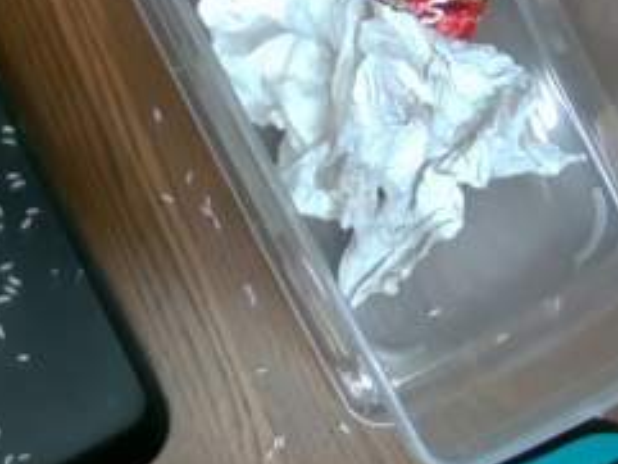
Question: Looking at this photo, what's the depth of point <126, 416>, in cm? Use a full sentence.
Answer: As far as I can tell, point <126, 416> is 40.1 centimeters from the camera.

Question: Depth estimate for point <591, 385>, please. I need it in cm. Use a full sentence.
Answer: Measured from the camera, point <591, 385> is 35.3 centimeters away.

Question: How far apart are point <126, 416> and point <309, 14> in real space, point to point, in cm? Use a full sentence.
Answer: The real-world distance between point <126, 416> and point <309, 14> is approximately 21.1 centimeters.

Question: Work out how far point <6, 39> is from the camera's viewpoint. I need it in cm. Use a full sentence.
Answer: As far as I can tell, point <6, 39> is 38.5 centimeters from the camera.

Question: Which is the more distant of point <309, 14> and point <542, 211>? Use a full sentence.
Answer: Between point <309, 14> and point <542, 211>, the more distant from the lens is point <542, 211>.

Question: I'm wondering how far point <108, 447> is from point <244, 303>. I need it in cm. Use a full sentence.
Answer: The vector from point <244, 303> to point <108, 447> has a length of 9.6 centimeters.

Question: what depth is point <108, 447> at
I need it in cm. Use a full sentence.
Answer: Point <108, 447> sits 39.9 centimeters from the camera.

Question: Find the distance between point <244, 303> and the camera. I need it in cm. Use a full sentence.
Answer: The distance between the lens and point <244, 303> is 41.3 centimeters.

